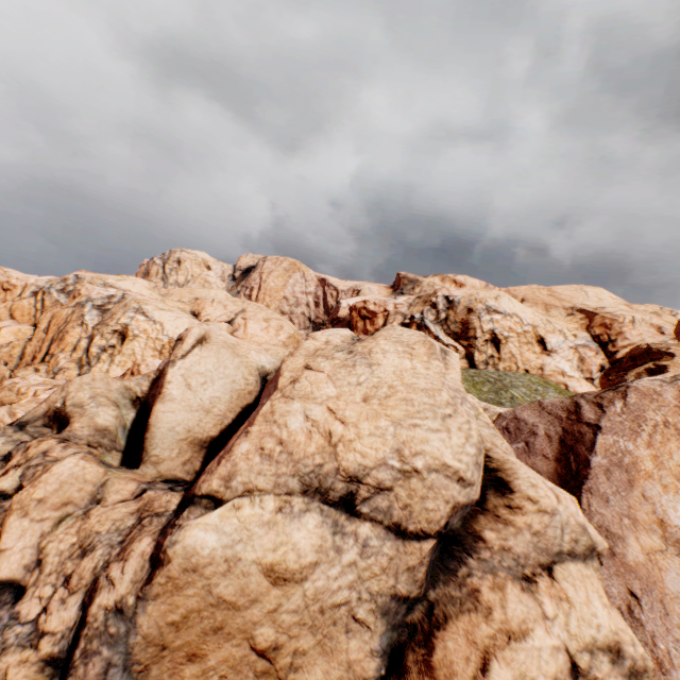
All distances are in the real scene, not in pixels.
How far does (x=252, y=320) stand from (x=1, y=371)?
34.7 m

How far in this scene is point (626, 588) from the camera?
4258mm

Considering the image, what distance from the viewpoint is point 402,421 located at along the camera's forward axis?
3.42 m

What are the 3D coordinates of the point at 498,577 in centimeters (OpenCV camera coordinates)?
(137, 204, 292)

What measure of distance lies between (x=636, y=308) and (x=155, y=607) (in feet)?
263

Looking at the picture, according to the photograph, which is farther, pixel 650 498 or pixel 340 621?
pixel 650 498

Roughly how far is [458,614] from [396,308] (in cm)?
6286

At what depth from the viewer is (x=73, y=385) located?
691 centimetres

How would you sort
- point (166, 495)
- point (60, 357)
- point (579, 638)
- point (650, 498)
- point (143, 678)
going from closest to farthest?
point (579, 638) < point (143, 678) < point (166, 495) < point (650, 498) < point (60, 357)

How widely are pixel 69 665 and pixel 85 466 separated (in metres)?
2.02

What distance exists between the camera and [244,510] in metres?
3.09

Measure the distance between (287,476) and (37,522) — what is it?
3.07m

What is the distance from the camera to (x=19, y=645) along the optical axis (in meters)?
3.09

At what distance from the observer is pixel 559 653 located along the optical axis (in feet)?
8.28

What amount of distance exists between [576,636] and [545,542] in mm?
647

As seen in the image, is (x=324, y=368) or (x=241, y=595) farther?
(x=324, y=368)

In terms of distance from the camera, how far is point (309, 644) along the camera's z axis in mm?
2957

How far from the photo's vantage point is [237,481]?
330cm

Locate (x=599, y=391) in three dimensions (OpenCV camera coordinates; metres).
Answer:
(4.30, 0.85, 5.63)

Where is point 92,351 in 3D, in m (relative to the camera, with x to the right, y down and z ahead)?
(-29.90, 1.35, 41.16)

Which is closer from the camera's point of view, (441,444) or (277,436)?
(441,444)

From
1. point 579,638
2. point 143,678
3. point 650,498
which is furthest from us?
point 650,498

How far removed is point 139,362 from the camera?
3116 cm
